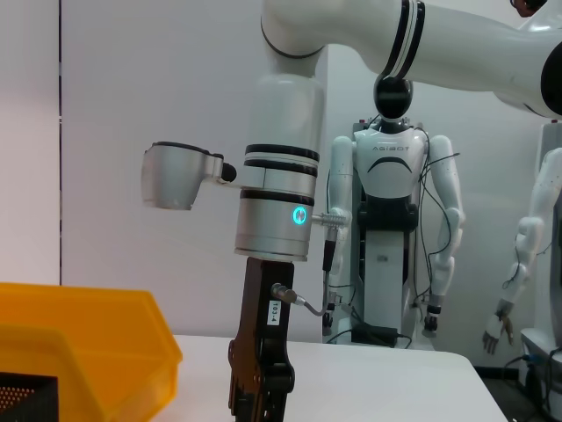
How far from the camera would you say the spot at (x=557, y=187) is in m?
2.26
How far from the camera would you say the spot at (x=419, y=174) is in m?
2.28
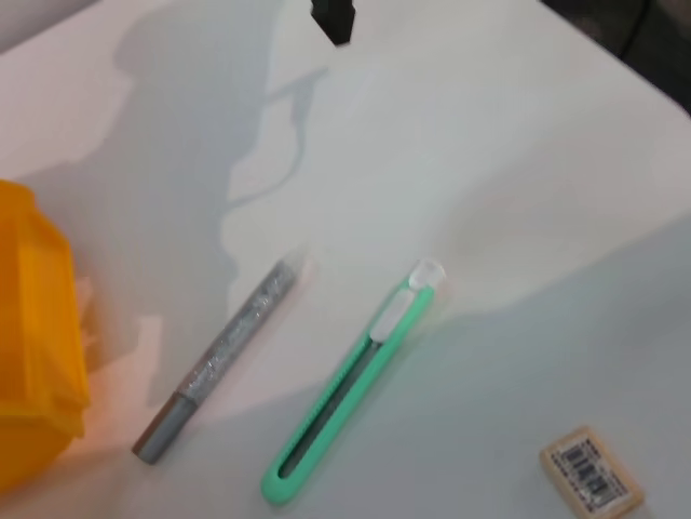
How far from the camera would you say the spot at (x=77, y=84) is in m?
0.48
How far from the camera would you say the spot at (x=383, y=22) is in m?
0.43
